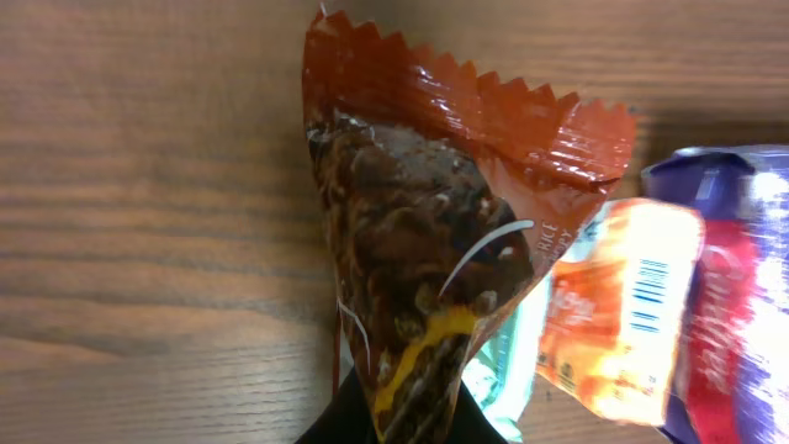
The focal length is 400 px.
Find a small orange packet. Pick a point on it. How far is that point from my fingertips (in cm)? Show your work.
Where the fingertips would meet: at (393, 364), depth ~ 9.5 cm
Small orange packet: at (623, 271), depth ~ 13.2 cm
Ahead = object depth - fingertip depth = 13.2 - 9.5 = 3.7 cm
Right of the fingertips ~ 7.6 cm
Down from the fingertips ~ -1.7 cm
Straight-line distance = sqrt(ahead**2 + right**2 + down**2) = sqrt(3.7**2 + 7.6**2 + (-1.7)**2) = 8.6 cm
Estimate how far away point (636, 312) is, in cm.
12.9
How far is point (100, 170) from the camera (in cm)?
15.9
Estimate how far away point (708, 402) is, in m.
0.147
